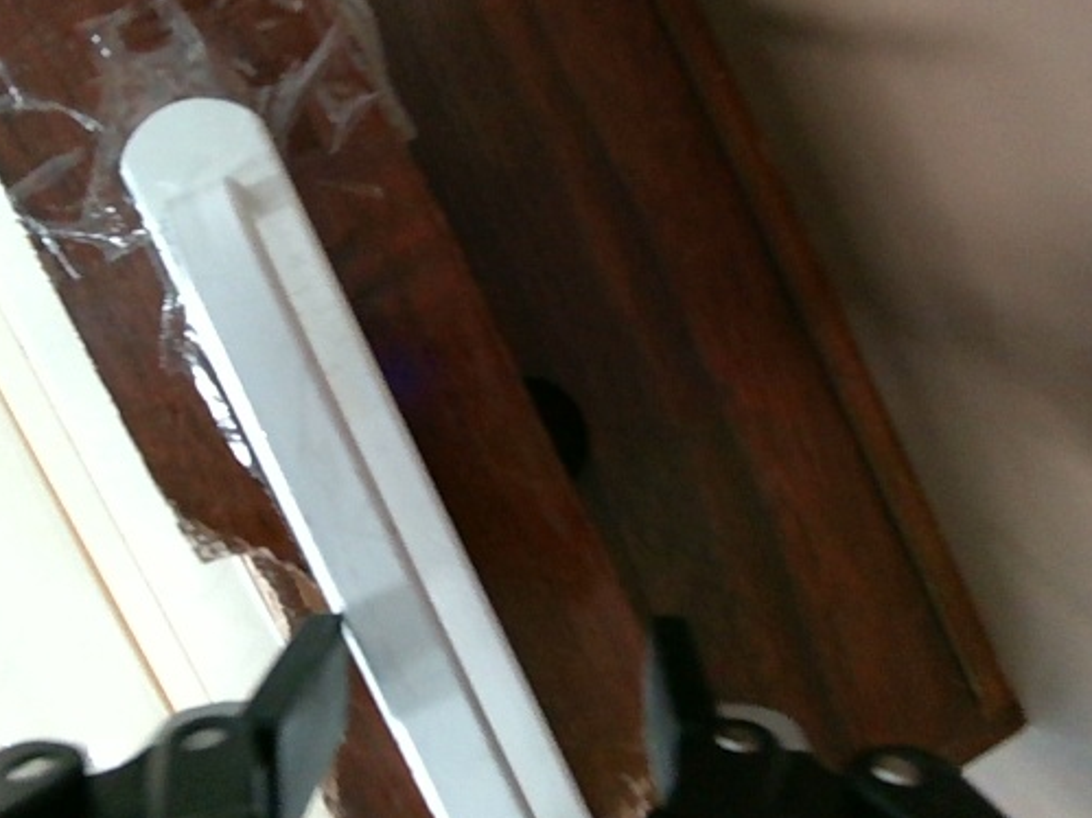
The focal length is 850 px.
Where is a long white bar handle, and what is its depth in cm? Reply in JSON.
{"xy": [311, 434], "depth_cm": 15.0}
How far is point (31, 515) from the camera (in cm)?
25.6
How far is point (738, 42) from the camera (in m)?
0.284
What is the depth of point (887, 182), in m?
0.240
